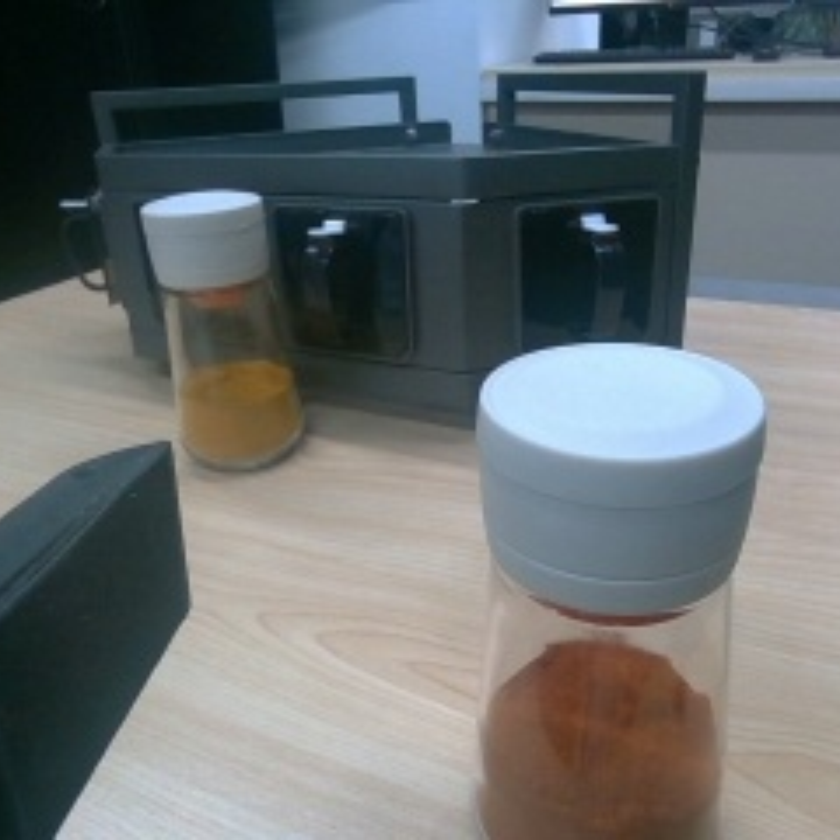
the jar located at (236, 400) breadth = 5.7 centimetres
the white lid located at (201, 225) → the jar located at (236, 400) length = 9.4 centimetres
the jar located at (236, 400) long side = 14.8 centimetres
